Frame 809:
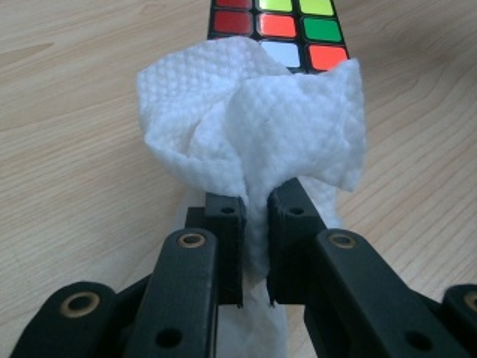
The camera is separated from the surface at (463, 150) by 0.187 m.
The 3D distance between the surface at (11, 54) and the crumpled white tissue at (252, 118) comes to 0.186 m.
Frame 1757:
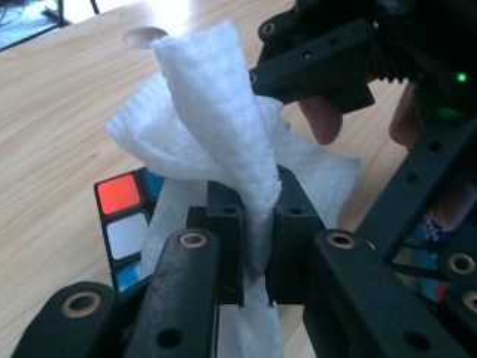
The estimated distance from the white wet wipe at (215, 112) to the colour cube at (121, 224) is 0.087 m.
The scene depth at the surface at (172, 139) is 0.096 m.
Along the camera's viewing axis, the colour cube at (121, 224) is 0.138 m out.
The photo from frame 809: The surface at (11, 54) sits 0.188 m from the camera.
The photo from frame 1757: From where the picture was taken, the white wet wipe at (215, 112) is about 0.073 m away.
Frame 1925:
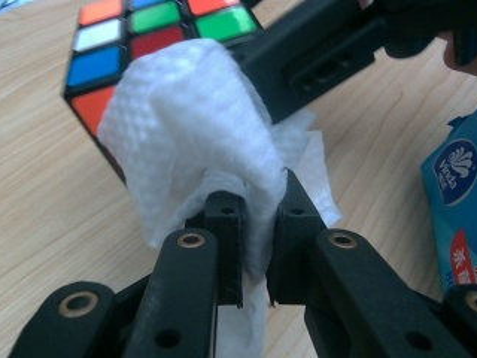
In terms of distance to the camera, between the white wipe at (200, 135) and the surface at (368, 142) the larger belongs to the surface at (368, 142).
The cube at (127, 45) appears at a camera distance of 0.092 m.
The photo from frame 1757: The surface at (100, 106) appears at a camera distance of 0.266 m.
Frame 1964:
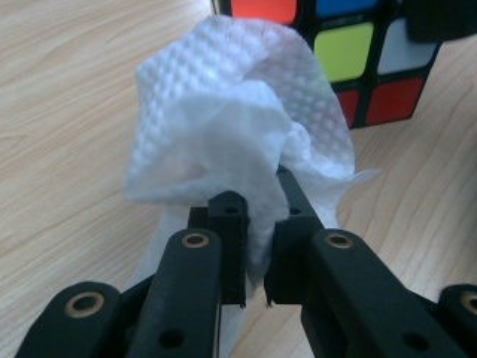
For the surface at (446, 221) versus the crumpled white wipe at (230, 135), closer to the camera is the crumpled white wipe at (230, 135).
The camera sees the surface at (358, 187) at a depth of 0.177 m.
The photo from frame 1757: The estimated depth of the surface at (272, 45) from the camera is 0.135 m.
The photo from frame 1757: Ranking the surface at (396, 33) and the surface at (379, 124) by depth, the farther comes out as the surface at (379, 124).
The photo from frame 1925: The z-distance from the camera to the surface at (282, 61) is 0.080 m.
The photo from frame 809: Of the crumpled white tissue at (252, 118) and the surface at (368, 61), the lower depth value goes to the crumpled white tissue at (252, 118).
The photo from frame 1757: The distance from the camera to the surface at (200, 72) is 0.070 m.
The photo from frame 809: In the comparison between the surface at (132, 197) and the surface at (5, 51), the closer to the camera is the surface at (132, 197).
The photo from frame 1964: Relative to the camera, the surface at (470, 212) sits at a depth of 0.175 m.
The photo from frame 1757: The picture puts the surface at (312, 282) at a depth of 0.077 m.
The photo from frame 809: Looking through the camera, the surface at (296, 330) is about 0.124 m away.
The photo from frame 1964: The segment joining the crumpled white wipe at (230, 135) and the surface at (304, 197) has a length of 0.025 m.
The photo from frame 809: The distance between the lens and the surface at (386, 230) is 0.154 m.
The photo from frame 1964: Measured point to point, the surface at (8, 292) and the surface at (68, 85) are 0.130 m apart.
